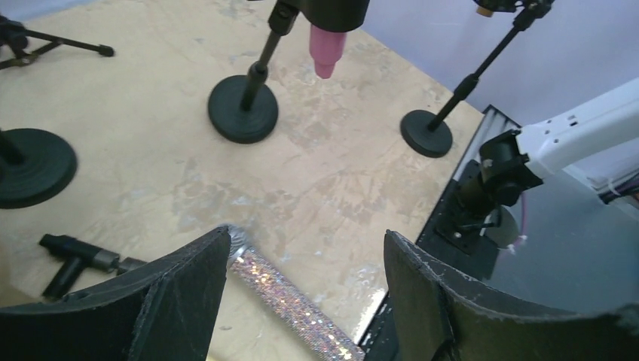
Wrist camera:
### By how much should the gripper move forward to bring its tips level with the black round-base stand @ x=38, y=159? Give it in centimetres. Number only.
20.4

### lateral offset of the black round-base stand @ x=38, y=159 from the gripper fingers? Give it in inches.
left 13.5

